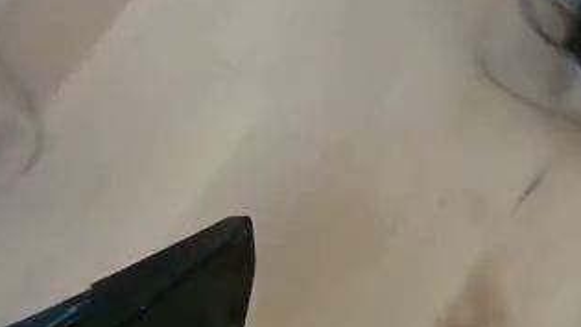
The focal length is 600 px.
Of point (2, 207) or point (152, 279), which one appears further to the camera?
point (2, 207)

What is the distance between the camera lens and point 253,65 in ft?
1.114

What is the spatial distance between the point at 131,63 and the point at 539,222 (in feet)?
0.804

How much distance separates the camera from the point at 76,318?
72mm

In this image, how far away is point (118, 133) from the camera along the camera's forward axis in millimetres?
340

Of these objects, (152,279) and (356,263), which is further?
(356,263)

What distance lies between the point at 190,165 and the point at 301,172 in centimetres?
6.0

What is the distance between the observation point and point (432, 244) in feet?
1.077

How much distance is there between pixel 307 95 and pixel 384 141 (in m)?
0.051

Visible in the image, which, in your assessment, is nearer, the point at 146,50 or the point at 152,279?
the point at 152,279

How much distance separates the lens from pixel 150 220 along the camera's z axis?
33.6 centimetres

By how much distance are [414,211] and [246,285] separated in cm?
23.5

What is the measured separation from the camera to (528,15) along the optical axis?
335mm

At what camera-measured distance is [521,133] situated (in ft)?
1.084

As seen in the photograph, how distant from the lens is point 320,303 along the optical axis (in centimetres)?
32.9

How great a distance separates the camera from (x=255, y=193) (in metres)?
0.335

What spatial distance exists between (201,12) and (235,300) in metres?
0.267

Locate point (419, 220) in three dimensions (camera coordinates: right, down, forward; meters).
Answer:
(0.073, 0.032, 0.330)

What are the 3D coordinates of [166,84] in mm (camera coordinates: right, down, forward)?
(-66, -44, 341)

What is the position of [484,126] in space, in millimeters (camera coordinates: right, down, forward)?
(111, -21, 332)

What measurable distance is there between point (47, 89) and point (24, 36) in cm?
3.2
